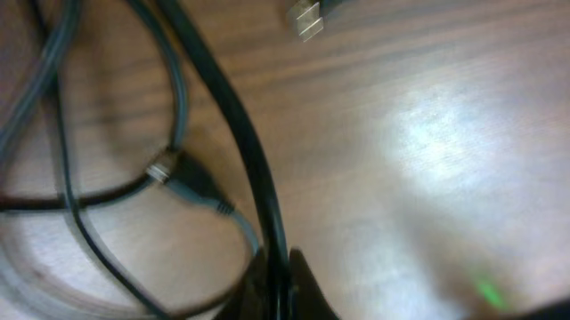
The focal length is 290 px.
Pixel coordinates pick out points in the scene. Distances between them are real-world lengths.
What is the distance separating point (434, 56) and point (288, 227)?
0.135 metres

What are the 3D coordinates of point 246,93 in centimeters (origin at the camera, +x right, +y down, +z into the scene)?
(-2.1, -3.5, 14.9)

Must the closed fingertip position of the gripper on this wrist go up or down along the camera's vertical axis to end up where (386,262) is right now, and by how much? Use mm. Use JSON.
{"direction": "down", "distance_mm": 47}

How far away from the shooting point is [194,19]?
0.130 metres

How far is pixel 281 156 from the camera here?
169 millimetres

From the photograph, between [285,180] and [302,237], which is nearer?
[285,180]

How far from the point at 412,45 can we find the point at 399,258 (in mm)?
160

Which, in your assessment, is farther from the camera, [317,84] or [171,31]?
[317,84]

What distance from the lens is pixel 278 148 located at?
0.546 ft

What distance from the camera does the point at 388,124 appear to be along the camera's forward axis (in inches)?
6.83

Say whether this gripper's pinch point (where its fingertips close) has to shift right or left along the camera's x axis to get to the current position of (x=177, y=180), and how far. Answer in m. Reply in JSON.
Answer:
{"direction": "left", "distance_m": 0.054}

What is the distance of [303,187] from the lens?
18.1 cm

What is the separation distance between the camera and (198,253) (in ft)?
0.619

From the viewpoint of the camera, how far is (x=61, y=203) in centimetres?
15.6

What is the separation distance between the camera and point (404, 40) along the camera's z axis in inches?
6.02

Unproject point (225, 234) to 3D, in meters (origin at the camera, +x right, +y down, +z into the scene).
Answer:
(-0.039, 0.047, 0.186)

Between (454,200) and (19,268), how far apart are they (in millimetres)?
287

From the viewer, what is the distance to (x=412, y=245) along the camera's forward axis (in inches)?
8.85

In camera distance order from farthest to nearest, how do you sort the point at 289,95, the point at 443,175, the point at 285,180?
the point at 443,175 > the point at 285,180 > the point at 289,95

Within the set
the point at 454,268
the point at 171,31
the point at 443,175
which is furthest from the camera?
the point at 454,268

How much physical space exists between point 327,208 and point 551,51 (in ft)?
0.544

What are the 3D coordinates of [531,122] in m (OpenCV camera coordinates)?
(0.166, -0.026, 0.194)

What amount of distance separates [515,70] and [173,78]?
19.7 centimetres

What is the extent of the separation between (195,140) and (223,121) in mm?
19

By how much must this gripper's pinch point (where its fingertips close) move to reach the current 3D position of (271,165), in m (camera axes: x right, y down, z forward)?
(-0.008, -0.031, 0.075)

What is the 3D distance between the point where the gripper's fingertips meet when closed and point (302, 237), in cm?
10.7

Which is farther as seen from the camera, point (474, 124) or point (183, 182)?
point (474, 124)
